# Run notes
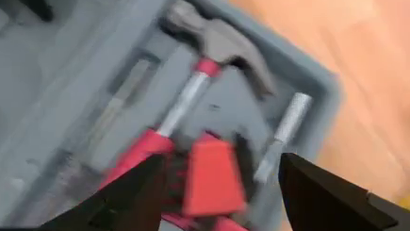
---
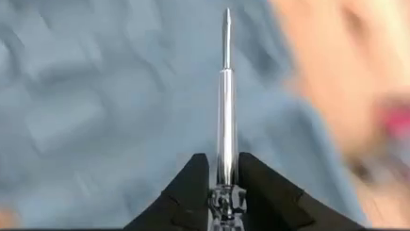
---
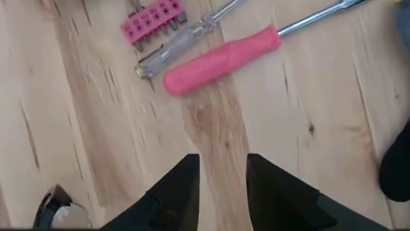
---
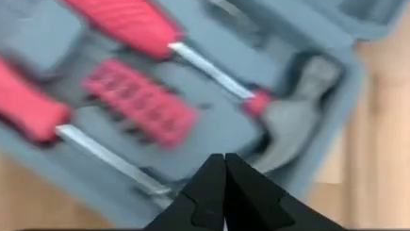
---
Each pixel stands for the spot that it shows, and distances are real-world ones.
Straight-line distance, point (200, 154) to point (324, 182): 3.1 inches.
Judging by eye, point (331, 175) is 6.5 inches from the camera.
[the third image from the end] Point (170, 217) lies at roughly 2.4 inches from the camera.
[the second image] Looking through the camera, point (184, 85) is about 7.8 inches away.
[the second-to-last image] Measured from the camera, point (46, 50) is 9.8 inches away.
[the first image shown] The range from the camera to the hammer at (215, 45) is 6.7 inches.
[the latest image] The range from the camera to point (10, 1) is 4.9 inches.
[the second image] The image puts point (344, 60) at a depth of 8.8 inches.
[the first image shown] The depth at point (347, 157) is 7.7 inches.
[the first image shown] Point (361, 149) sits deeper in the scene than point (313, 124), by 1.1 inches.
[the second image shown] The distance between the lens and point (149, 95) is 7.7 inches.
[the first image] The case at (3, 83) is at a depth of 6.3 inches.
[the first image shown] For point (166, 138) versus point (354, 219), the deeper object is point (166, 138).
